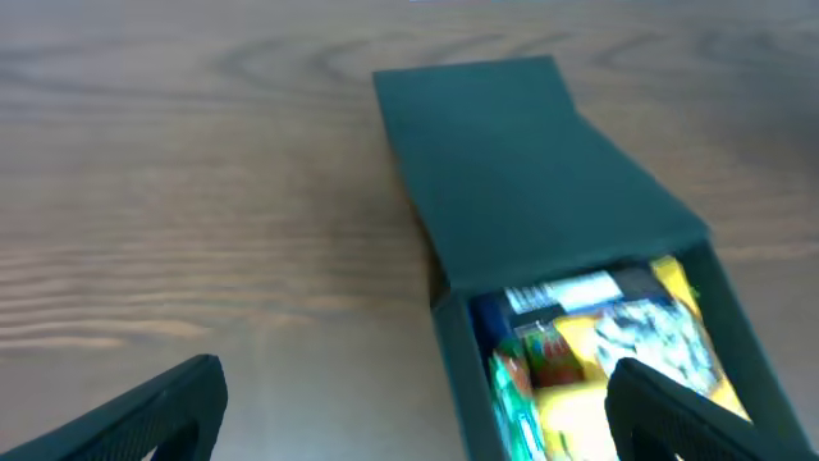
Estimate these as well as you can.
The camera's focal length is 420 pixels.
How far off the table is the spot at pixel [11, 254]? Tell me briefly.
Its height is 0.000 m.
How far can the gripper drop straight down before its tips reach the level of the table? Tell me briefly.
The tips are 0.229 m up.
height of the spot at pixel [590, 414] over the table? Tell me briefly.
It's 0.082 m up.
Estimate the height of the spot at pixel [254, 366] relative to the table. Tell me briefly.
It's 0.000 m up.
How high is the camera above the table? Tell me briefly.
The camera is at 0.329 m.
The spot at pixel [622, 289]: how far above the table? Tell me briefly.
It's 0.070 m up.
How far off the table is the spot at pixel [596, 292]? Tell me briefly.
It's 0.070 m up.
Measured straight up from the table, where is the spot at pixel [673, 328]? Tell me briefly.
It's 0.064 m up.
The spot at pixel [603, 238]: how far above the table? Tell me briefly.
Its height is 0.071 m.
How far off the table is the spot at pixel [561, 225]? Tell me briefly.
Its height is 0.064 m.
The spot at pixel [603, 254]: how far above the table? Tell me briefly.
Its height is 0.073 m.
